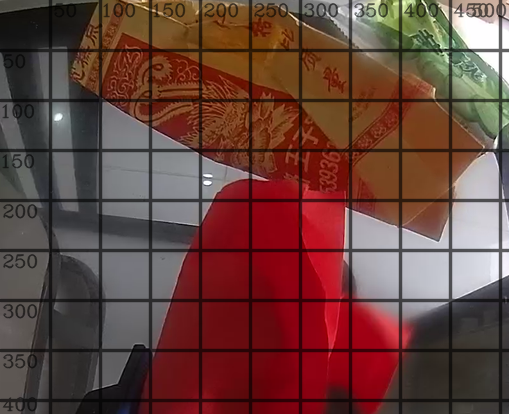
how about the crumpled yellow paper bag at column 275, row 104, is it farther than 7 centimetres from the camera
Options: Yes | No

Yes

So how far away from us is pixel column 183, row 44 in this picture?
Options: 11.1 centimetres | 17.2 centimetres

17.2 centimetres

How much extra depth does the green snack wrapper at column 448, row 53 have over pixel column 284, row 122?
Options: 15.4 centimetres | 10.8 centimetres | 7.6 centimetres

7.6 centimetres

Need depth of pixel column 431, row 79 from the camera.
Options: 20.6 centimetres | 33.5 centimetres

20.6 centimetres

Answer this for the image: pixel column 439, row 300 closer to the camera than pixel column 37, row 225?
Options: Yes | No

No

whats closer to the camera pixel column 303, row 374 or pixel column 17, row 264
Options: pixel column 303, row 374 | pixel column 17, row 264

pixel column 303, row 374

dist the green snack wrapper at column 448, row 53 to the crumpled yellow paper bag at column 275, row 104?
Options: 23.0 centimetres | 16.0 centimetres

16.0 centimetres

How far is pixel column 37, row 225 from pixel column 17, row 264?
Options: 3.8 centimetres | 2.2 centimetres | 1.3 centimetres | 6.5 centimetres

6.5 centimetres

